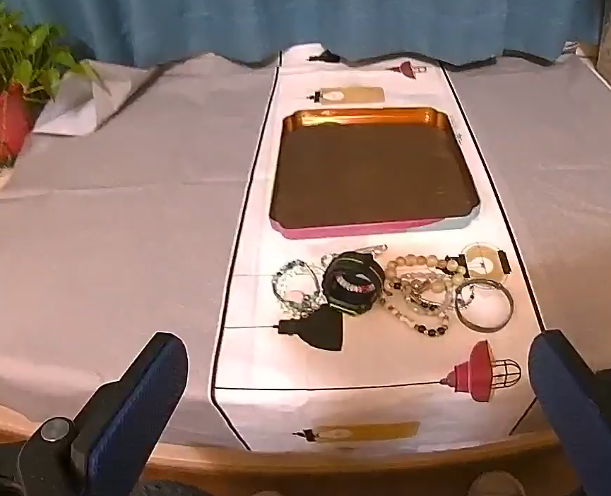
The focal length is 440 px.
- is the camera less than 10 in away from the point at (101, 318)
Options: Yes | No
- No
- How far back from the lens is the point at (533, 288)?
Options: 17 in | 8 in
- 17 in
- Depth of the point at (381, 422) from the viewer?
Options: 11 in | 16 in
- 16 in
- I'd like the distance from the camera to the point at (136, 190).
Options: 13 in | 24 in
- 24 in
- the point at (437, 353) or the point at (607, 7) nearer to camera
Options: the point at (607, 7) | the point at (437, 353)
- the point at (437, 353)
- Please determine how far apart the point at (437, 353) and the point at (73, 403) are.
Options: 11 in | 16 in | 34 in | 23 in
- 16 in
